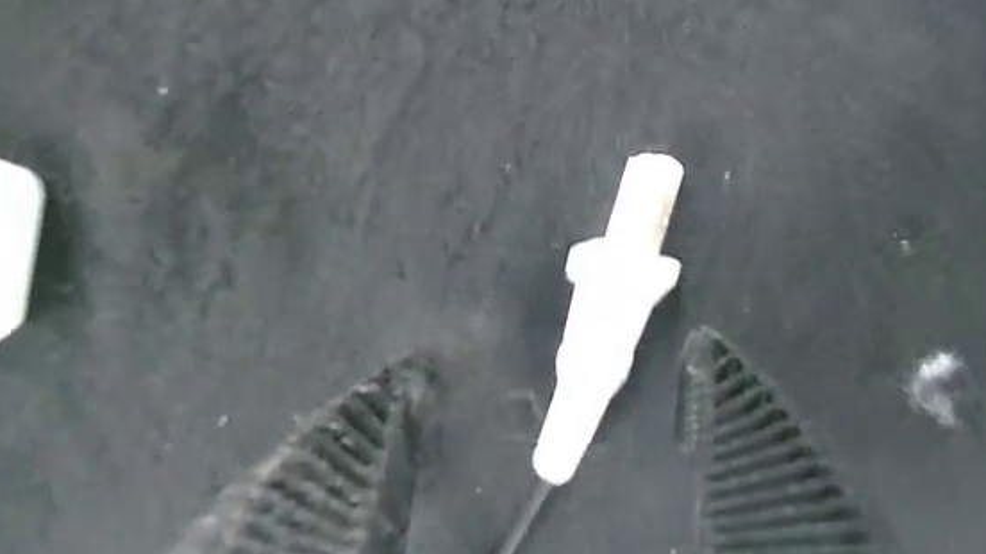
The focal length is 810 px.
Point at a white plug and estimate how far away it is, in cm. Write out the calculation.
Position in the image: (611, 311)
Endpoints: (545, 417), (677, 161)
Apparent size = √((677 - 545)² + (417 - 161)²) = 288 px
Physical size ≈ 5.0 cm
Distance = focal length × physical size / apparent size = 810 × 5.0 / 288 = 14.1 cm
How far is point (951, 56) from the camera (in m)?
0.127
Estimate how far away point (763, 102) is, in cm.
12.9
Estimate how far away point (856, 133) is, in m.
0.130
